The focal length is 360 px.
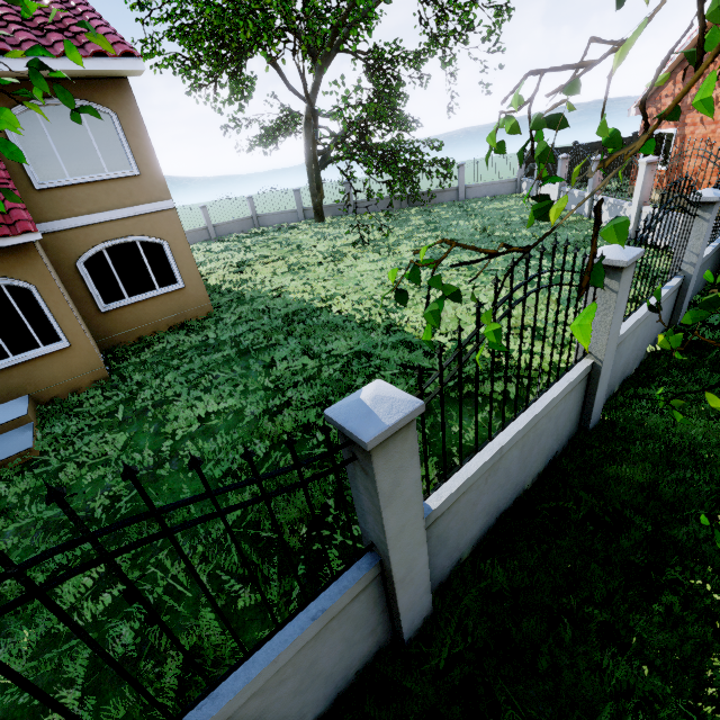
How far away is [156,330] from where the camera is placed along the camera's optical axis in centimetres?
1061

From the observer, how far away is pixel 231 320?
418 inches

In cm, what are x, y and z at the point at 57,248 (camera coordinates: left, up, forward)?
(730, 270, 870)

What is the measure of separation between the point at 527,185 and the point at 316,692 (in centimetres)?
2554

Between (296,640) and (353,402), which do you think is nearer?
(353,402)

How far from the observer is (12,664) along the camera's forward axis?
11.0 ft

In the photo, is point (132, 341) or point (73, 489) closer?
point (73, 489)

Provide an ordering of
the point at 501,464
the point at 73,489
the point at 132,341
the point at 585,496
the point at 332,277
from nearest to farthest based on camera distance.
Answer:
the point at 501,464 < the point at 585,496 < the point at 73,489 < the point at 132,341 < the point at 332,277

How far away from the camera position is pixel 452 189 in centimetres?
2406

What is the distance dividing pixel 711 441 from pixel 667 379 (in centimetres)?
148

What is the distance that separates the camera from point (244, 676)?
88.1 inches

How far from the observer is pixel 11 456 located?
6062 mm

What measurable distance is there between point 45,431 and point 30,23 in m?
9.02

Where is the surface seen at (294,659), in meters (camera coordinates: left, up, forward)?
(0.45, -2.06, 2.47)

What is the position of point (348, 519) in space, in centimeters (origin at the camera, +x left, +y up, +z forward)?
(8, -108, 245)

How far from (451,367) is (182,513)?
194 inches

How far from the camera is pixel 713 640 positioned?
115 inches

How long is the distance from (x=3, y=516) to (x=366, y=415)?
20.4 feet

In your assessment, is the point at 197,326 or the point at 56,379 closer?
the point at 56,379

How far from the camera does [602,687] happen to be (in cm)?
275

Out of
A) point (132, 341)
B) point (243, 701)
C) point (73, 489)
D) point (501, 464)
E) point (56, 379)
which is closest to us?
point (243, 701)

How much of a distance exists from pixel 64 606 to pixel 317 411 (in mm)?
3953

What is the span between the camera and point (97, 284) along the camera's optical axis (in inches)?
371
